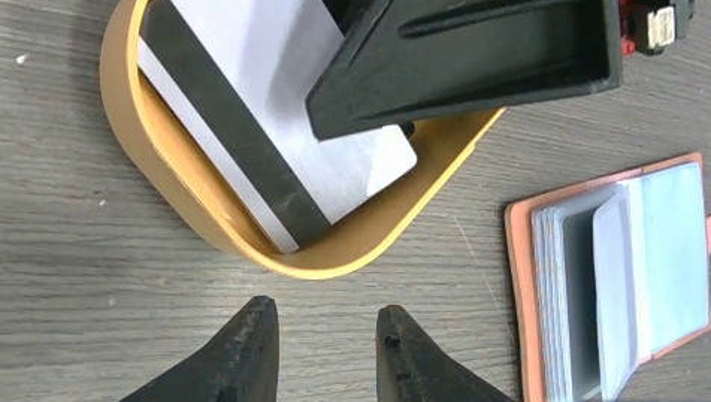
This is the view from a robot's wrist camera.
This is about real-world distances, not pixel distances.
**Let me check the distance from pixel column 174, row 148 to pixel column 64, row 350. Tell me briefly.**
approx 6.8 centimetres

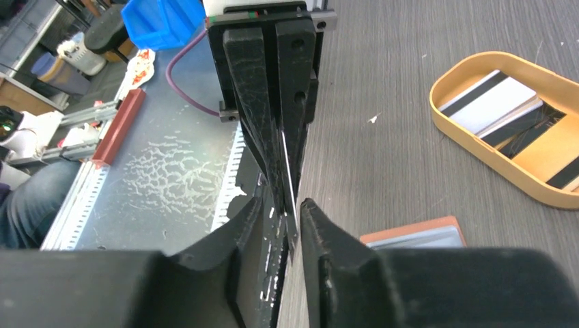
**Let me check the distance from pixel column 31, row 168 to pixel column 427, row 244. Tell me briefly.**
approx 99.5 centimetres

